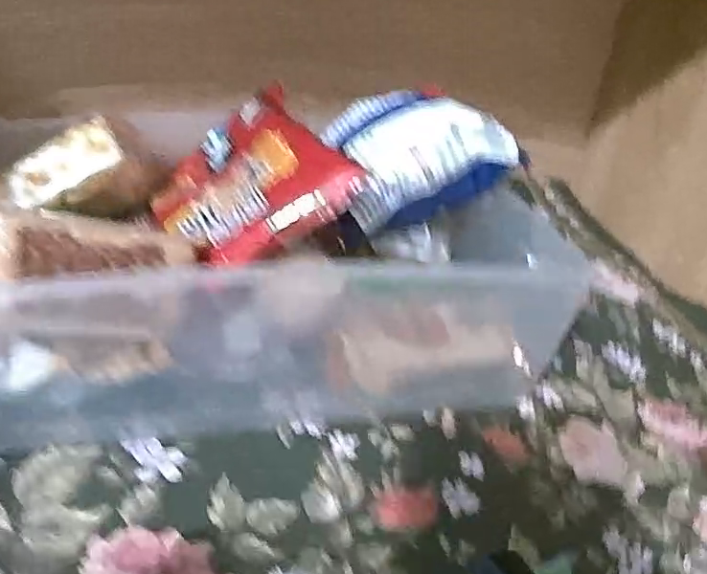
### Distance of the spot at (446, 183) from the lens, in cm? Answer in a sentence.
It's roughly 25.9 centimeters from the lens.

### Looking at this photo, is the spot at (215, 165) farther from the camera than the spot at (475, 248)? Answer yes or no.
no

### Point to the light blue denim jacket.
I don't see any light blue denim jacket in this image.

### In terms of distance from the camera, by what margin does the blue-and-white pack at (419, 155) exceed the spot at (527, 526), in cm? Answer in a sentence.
It's 4.9 centimeters deeper.

